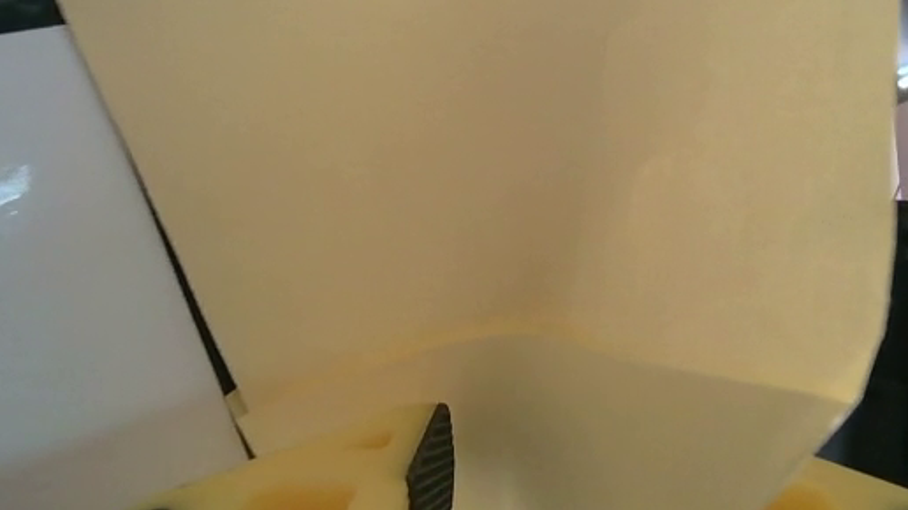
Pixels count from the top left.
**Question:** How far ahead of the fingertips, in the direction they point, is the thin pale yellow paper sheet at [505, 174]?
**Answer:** About 3.8 cm along the axis.

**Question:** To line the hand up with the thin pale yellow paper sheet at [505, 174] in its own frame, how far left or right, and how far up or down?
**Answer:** You'd move 0.5 cm to the left and 2.1 cm up.

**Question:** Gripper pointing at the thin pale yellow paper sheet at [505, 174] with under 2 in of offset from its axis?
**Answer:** Yes

